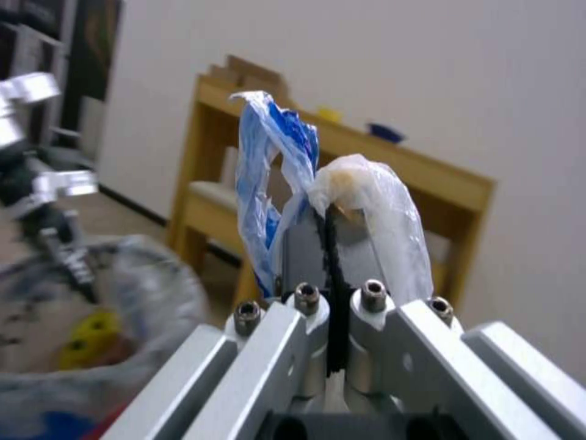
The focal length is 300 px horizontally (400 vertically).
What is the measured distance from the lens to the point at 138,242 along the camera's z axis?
44.1 centimetres

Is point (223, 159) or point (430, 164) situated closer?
point (430, 164)

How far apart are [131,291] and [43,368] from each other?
0.14m

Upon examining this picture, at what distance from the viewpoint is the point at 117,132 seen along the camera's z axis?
211.5 centimetres

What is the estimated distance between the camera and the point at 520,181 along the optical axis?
4.597ft

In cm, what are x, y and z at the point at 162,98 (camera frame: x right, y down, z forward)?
(-89.6, -61.6, 200.0)

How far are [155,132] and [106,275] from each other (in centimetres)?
180.0

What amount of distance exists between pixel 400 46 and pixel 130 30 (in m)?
1.80

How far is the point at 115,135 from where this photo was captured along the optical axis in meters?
2.12

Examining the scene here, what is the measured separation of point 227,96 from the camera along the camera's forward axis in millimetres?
1393

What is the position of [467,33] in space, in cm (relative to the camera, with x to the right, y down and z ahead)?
(84.0, -67.8, 144.3)

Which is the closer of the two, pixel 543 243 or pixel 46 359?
pixel 46 359

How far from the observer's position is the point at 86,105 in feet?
7.81

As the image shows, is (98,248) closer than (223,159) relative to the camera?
Yes

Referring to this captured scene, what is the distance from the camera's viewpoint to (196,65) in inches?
75.33

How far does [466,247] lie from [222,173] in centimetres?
127.1

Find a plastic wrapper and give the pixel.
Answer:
[286,178]

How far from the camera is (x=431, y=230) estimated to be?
1.44 m
